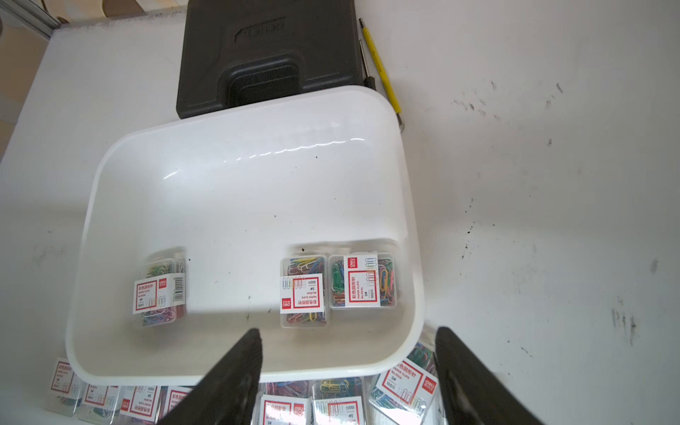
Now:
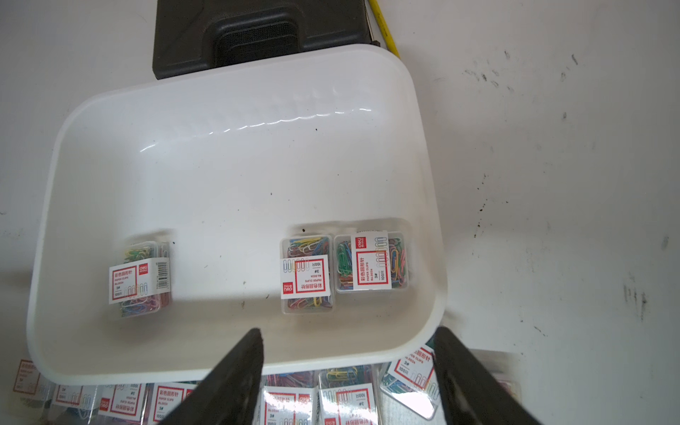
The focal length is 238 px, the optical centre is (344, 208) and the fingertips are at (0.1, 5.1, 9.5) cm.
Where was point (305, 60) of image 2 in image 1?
[303, 100]
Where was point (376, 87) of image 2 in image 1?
[368, 121]
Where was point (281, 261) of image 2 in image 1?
[280, 278]
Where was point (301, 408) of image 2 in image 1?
[296, 417]
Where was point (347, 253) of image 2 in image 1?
[341, 272]
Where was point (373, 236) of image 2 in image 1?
[364, 257]
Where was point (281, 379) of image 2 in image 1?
[279, 389]
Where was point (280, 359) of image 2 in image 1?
[278, 368]
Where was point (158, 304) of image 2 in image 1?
[174, 315]
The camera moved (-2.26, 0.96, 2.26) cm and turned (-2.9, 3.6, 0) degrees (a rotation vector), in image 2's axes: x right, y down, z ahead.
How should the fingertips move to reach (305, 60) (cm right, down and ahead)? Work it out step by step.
Match in image 1: (303, 100)
Lens distortion: small, but non-square pixels can throw off triangulation
Depth by eye ≈ 22.3 cm
Right of the camera ≈ -3.7 cm
Down from the camera ≈ -13.0 cm
From the fingertips = (right, down, depth) - fingertips = (-3.7, -13.0, 22.3) - (0.1, 5.1, 9.5) = (-3.8, -18.1, 12.8) cm
Is that point where the fingertips would close? no
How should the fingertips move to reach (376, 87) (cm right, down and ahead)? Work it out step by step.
Match in image 1: (368, 121)
Lens distortion: small
Corrected for the turn = (368, 121) rotated by (2.9, -3.6, 0) degrees = (353, 107)
Parallax in x = 353 - 376 = -23 px
Pixels from centre = 353 - 344 = 9 px
Depth = (focal length * move right - pixels from centre * move ahead) / parallax = (238 * (-2.26) - 9 * 2.26) / (-23) = (-537.88 - 20.34) / (-23) = -558.22 / (-23) = 24.3 cm
Right of the camera ≈ 3.3 cm
Down from the camera ≈ -11.6 cm
From the fingertips = (right, down, depth) - fingertips = (3.3, -11.6, 24.3) - (0.1, 5.1, 9.5) = (3.2, -16.7, 14.8) cm
Is that point where the fingertips would close? no
